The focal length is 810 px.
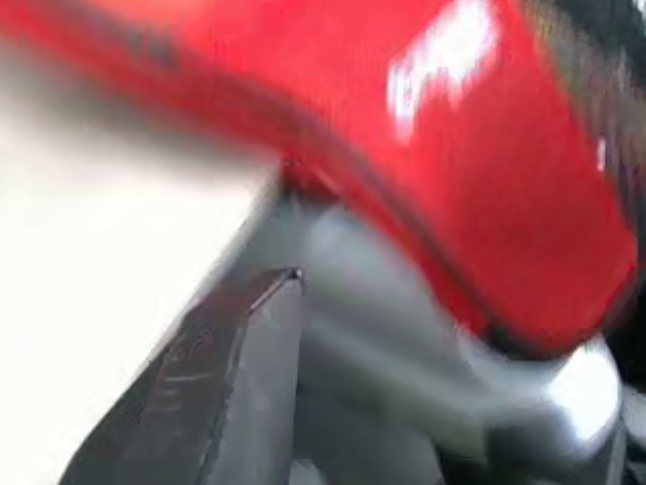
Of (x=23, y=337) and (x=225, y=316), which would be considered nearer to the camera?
(x=225, y=316)

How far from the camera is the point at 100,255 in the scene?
150mm

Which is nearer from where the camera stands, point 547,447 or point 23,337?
point 23,337

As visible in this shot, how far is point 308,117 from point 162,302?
0.04 m

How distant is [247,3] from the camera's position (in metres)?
0.16

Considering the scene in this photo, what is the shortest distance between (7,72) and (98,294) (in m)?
0.04

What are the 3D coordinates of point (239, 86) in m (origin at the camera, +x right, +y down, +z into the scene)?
(-0.016, -0.030, 0.156)

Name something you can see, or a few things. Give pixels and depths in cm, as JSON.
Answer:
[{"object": "red pouch", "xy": [367, 15], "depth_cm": 16.8}]

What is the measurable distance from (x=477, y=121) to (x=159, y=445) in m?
0.12

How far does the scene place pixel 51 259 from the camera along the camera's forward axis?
145 mm

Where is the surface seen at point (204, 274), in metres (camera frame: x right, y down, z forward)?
(-0.023, 0.006, 0.161)

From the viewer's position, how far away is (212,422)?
0.233 ft

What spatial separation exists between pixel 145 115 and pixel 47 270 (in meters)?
0.04

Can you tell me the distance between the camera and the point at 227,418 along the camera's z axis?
72 mm

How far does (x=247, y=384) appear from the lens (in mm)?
80

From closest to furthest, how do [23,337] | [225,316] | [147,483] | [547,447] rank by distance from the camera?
[147,483]
[225,316]
[23,337]
[547,447]

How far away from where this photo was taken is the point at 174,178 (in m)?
0.16

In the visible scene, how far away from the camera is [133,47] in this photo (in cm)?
15.0
